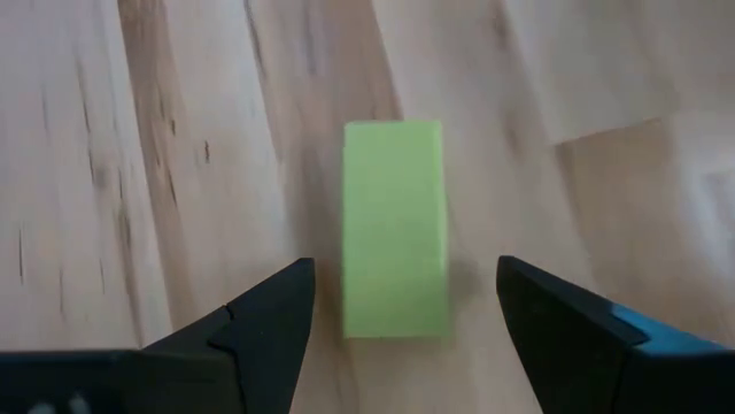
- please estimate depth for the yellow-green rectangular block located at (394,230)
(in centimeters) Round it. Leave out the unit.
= 11
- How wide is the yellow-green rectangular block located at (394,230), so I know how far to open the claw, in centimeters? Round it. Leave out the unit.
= 3
